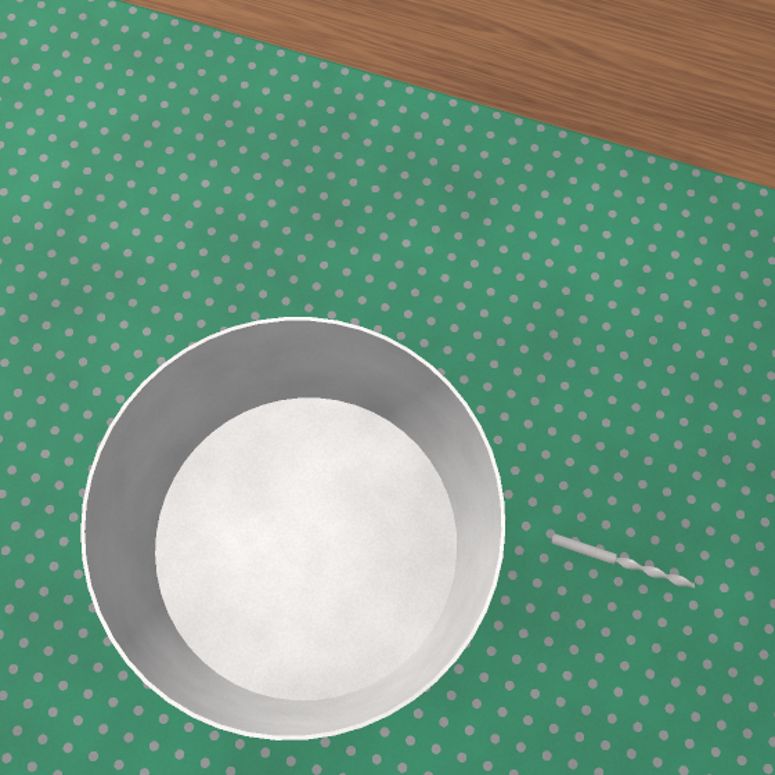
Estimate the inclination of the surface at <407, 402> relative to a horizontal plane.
82 deg
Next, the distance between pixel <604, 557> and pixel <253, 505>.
13 cm
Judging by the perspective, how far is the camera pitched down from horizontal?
75 deg
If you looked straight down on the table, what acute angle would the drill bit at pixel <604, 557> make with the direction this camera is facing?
76 deg
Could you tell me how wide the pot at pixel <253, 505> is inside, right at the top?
12 cm
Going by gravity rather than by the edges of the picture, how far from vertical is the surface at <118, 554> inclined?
6 deg
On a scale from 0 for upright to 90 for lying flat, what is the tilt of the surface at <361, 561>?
90 deg
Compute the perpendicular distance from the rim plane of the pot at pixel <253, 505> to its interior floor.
7 cm
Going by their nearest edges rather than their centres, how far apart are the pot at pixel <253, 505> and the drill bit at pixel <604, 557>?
3 cm
